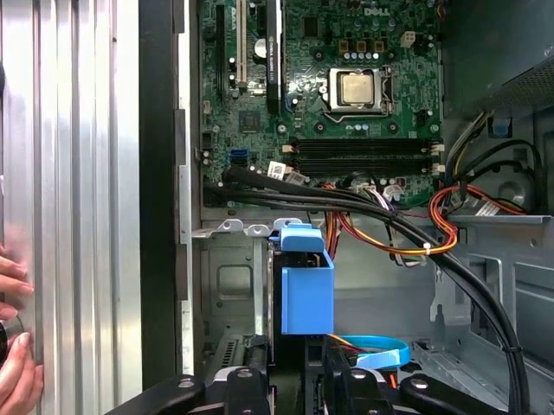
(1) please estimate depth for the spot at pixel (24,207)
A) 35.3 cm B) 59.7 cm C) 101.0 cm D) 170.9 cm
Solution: A
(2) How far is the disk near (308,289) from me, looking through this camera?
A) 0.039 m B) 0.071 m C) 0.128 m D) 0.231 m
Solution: C
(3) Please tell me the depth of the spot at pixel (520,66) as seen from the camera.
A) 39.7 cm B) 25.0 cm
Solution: B
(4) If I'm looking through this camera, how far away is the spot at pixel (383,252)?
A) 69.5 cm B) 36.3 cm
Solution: B
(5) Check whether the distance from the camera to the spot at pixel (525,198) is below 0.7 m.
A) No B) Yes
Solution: B
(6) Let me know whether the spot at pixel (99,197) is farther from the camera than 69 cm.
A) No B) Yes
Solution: A
